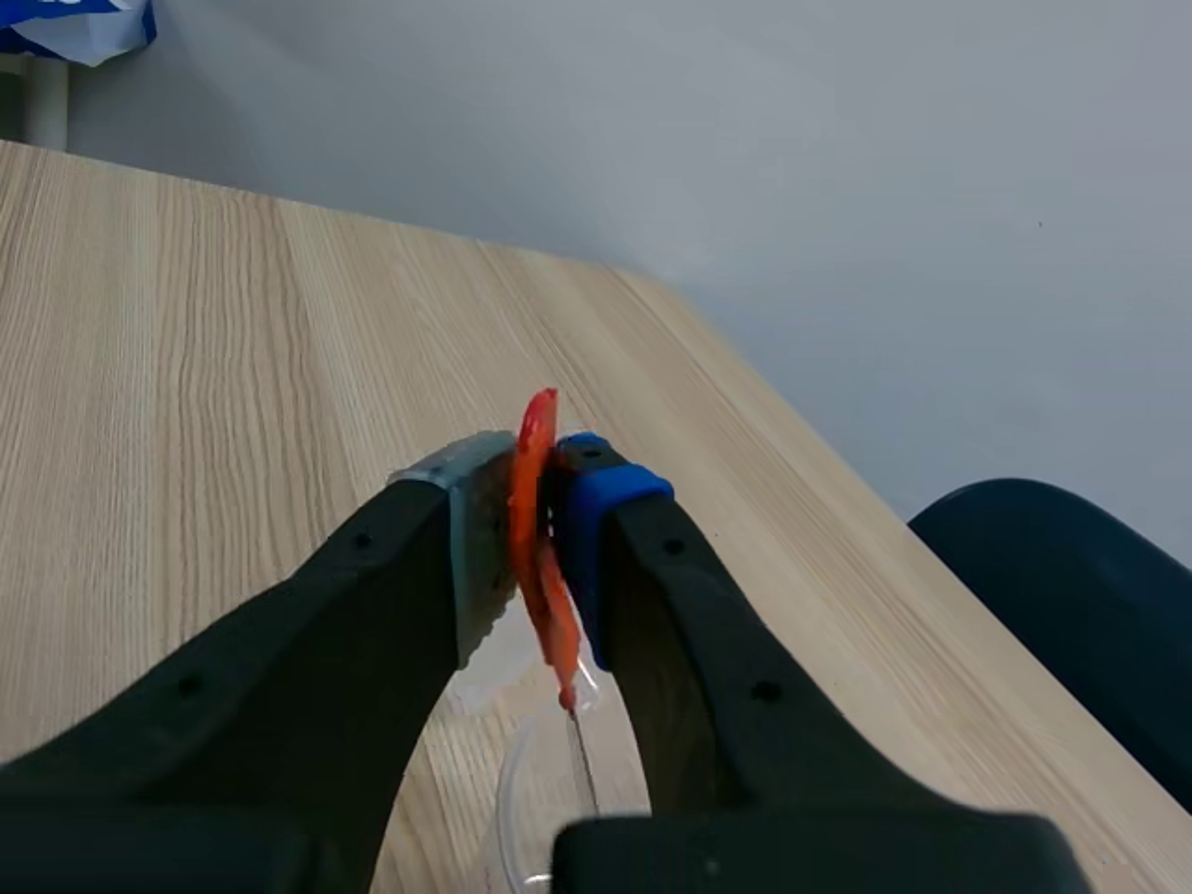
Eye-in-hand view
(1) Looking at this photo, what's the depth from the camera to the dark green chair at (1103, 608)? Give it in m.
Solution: 0.482 m
